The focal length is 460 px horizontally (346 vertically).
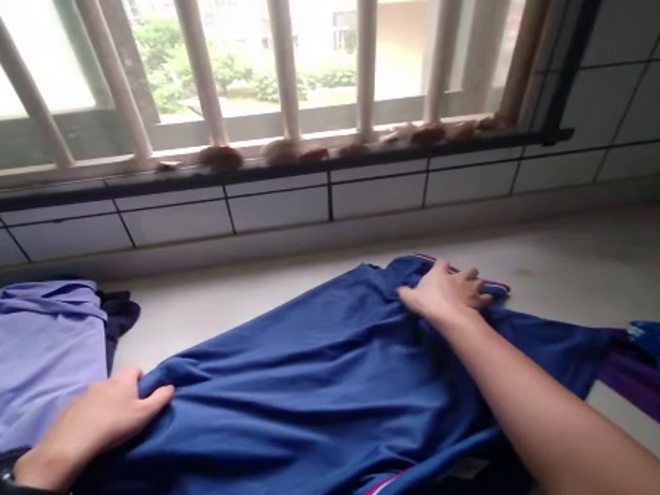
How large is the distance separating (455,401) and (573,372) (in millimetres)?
145

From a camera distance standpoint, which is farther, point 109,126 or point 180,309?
point 180,309

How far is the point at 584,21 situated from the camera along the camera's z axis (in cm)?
62.8

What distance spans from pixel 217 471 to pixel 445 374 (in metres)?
0.25

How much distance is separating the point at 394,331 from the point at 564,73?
0.50m

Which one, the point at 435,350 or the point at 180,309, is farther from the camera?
the point at 180,309

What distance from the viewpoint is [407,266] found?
661mm

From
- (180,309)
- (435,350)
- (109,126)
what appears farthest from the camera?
(180,309)

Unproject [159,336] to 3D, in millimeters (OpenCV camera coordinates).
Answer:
(-246, 171, 634)

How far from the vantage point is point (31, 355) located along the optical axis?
1.540 ft

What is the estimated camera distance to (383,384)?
1.504 ft

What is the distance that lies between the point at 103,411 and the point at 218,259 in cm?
39.8

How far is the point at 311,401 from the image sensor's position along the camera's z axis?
1.412ft

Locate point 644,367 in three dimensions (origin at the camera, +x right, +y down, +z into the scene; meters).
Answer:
(0.312, 0.161, 0.476)

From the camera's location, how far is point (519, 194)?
0.80 metres

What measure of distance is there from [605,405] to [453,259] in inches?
12.80

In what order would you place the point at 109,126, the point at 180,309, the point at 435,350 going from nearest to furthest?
the point at 435,350 < the point at 109,126 < the point at 180,309

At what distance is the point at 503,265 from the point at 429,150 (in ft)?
0.80

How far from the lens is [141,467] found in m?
0.34

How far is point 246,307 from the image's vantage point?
68.9cm

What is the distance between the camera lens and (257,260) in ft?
2.43

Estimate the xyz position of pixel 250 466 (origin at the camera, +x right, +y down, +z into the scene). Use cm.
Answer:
(-6.6, 24.4, 35.9)
